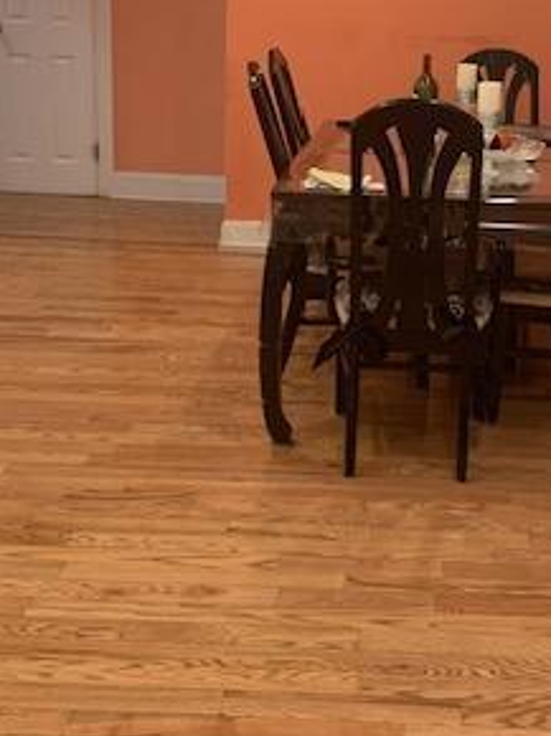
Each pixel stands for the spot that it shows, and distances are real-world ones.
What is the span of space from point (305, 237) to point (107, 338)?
4.64 ft

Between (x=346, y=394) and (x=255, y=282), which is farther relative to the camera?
(x=255, y=282)

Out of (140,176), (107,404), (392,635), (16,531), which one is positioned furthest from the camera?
(140,176)

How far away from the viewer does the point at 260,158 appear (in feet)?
18.3

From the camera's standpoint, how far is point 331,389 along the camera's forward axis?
12.9 ft

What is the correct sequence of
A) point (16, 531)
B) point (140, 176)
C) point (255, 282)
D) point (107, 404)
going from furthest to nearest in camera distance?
1. point (140, 176)
2. point (255, 282)
3. point (107, 404)
4. point (16, 531)

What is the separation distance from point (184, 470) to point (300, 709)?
1113 millimetres

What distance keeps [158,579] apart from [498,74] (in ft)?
9.98

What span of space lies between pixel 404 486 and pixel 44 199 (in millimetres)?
4093

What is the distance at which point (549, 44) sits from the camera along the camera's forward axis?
5227 mm

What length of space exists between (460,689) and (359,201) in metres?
1.22

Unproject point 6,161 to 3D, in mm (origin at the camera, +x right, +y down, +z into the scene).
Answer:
(-1539, -1194, 6967)

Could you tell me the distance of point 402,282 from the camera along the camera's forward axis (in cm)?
314

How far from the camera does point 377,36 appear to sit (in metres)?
5.33

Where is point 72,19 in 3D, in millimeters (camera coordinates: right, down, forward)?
(-1137, -1944, 6624)

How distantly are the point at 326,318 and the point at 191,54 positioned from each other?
114 inches

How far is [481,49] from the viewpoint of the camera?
207 inches

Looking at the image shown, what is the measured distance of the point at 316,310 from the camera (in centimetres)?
461

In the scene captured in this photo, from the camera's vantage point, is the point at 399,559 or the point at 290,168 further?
the point at 290,168

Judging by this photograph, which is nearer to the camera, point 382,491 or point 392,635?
point 392,635

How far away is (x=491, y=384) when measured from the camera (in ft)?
12.0

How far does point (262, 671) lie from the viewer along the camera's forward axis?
8.18ft

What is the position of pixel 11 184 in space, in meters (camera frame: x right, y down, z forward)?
(-1.51, -1.07, 6.99)
